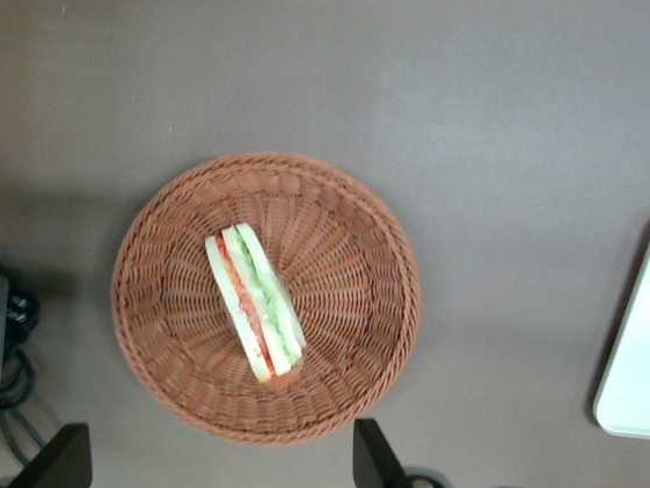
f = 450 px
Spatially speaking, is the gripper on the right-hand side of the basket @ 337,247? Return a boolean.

false

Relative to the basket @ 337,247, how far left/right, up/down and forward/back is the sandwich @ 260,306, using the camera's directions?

left by 7.4 centimeters, down by 5.5 centimeters and back by 7.1 centimeters

